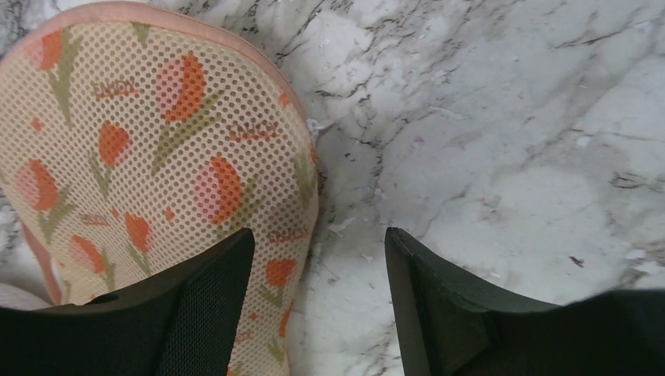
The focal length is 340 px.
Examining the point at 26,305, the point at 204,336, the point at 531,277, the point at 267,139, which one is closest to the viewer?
the point at 204,336

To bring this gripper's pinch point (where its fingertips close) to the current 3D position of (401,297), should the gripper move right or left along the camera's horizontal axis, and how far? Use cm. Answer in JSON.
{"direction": "right", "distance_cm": 3.1}

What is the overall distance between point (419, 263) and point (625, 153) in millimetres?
131

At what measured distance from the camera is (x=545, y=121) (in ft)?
0.53

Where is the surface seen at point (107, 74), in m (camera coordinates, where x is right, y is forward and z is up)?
(-0.098, 0.144, 0.050)

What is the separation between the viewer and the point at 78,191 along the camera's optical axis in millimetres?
169

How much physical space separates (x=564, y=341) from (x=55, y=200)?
22.0 cm

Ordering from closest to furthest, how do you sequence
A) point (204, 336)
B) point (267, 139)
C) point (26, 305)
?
1. point (204, 336)
2. point (267, 139)
3. point (26, 305)

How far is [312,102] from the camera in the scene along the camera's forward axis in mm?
182

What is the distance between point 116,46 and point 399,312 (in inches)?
6.17

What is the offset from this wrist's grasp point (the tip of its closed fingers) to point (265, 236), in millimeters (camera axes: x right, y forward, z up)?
(-28, 20, -4)

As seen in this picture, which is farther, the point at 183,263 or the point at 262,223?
the point at 262,223

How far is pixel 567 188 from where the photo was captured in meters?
0.17

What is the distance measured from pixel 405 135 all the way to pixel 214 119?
9.4 centimetres

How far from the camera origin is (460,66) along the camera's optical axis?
0.527 feet

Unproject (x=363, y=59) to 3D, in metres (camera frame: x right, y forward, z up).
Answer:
(0.014, 0.169, 0.066)

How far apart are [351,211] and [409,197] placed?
0.112ft

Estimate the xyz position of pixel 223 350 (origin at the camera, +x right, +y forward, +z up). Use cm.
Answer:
(-3.6, 10.9, -5.1)

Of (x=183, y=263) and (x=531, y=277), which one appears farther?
(x=531, y=277)

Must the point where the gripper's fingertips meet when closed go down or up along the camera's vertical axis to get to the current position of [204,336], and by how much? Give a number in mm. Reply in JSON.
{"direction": "down", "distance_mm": 21}

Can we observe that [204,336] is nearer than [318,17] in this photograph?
Yes

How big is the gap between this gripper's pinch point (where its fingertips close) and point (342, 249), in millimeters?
63

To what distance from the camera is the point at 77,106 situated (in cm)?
15.2

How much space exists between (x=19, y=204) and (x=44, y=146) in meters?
0.04

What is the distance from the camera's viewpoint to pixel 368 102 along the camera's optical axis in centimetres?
17.6

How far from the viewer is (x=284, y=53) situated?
17.6 centimetres

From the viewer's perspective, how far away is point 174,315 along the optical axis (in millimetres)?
74
